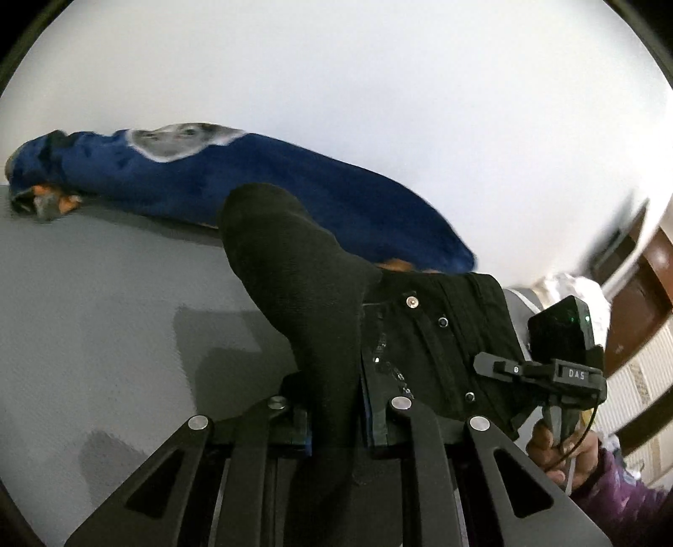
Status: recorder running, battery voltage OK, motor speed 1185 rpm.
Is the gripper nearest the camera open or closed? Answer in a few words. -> Closed on black fabric
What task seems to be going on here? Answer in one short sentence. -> Two grippers seem to be handling a black garment, perhaps to fold or arrange it.
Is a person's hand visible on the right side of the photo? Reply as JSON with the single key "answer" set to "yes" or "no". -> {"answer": "yes"}
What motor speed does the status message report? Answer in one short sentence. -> The reported motor speed is 1185 rpm.
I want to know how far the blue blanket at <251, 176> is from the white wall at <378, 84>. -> 9 inches
